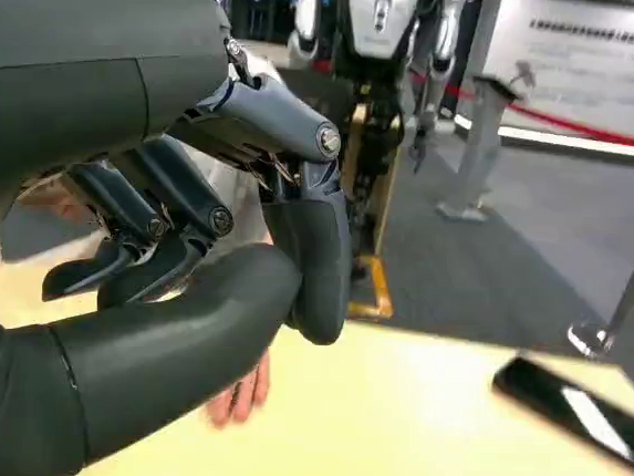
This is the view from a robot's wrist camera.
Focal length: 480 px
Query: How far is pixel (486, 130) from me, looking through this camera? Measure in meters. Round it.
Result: 3.1 meters
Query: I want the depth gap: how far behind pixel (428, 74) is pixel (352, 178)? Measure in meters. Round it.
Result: 0.3 meters
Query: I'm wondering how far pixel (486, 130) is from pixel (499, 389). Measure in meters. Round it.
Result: 2.9 meters
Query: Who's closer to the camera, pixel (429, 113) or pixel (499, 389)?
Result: pixel (499, 389)
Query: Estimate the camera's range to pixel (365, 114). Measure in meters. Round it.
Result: 2.1 meters
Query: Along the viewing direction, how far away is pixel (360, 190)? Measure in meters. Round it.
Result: 2.3 meters
